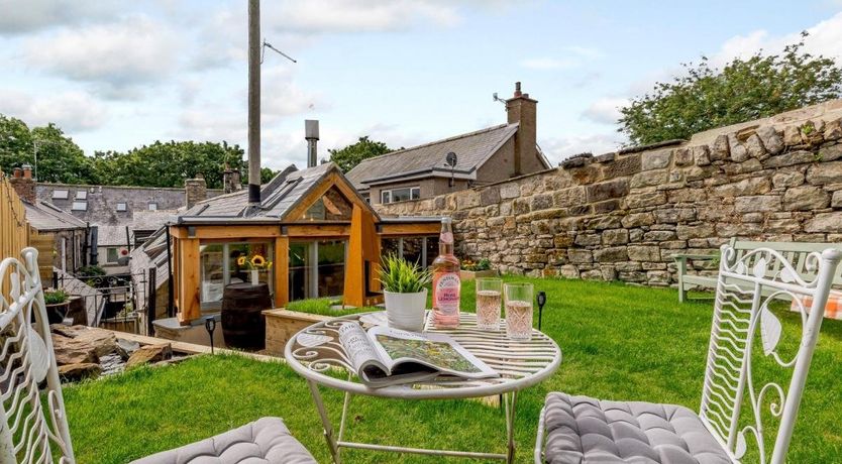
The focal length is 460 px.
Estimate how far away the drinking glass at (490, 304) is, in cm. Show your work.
Opposite edges: (489, 277), (489, 330)
True size: about 23.0 cm
Size in the image = 330 - 277 = 53 px
Depth = focal length * true size / size in the image = 460 * 23.0 / 53 = 199.6 cm
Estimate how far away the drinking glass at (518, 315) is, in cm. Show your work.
Opposite edges: (518, 283), (518, 340)
True size: about 23.6 cm
Size in the image = 340 - 283 = 57 px
Depth = focal length * true size / size in the image = 460 * 23.6 / 57 = 190.5 cm
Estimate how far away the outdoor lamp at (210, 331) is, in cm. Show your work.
Opposite edges: (213, 316), (211, 354)
True size: about 31.6 cm
Size in the image = sqrt((213 - 211)^2 + (354 - 316)^2) = 38 px
Depth = focal length * true size / size in the image = 460 * 31.6 / 38 = 382.5 cm
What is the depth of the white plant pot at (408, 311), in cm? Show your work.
Opposite edges: (385, 311), (425, 311)
True size: about 16.8 cm
Size in the image = 425 - 385 = 40 px
Depth = focal length * true size / size in the image = 460 * 16.8 / 40 = 193.2 cm
